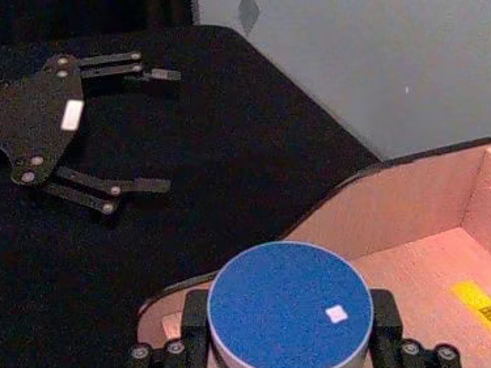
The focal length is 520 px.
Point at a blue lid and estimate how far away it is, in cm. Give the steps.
Position in the image: (290, 307)
Endpoints: (208, 309), (372, 309)
Size in pixels = 372 - 208 = 164 px
Physical size ~ 4.6 cm
Distance = focal length * physical size / size in pixels = 520 * 4.6 / 164 = 14.6 cm
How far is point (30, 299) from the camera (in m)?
0.340
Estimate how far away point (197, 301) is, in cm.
15.1
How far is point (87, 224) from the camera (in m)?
0.404
